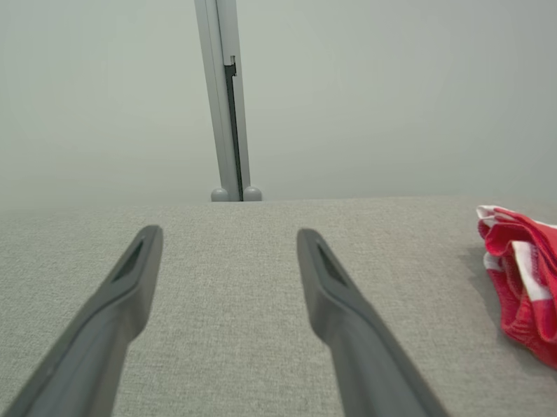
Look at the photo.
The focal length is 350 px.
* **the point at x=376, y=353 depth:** 0.069 meters.
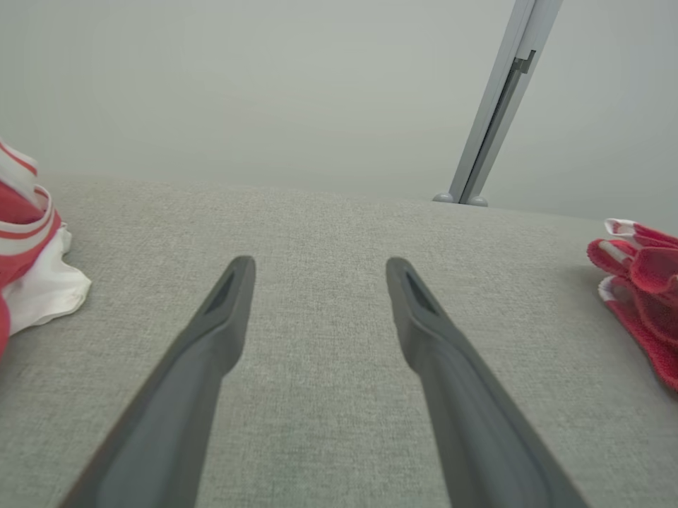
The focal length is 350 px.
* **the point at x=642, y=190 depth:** 0.675 meters.
